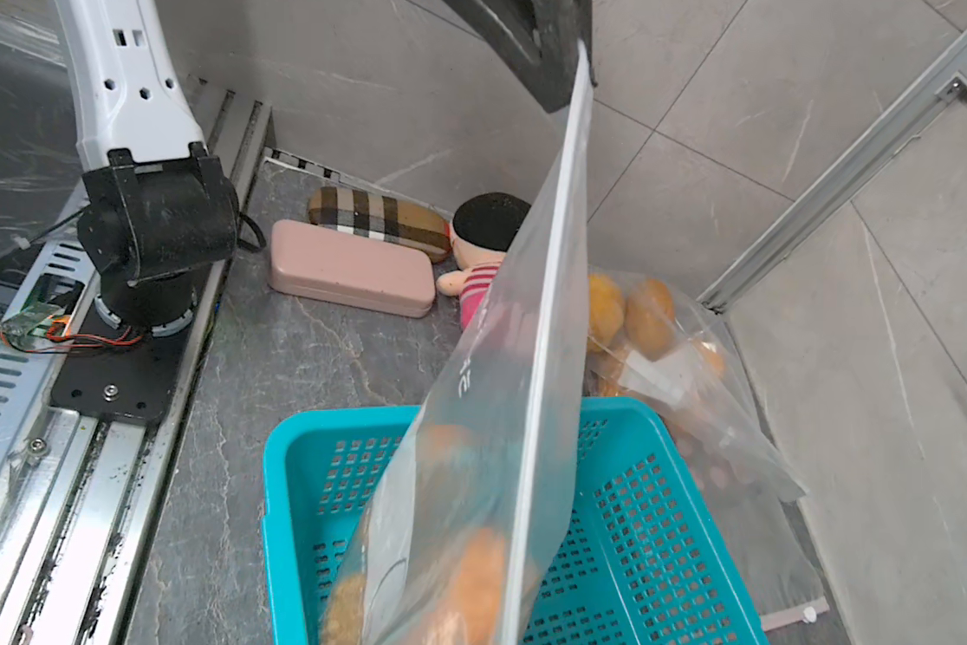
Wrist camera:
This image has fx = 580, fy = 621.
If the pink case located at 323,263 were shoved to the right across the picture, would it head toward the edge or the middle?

the middle

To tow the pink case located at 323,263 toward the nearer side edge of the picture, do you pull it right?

no

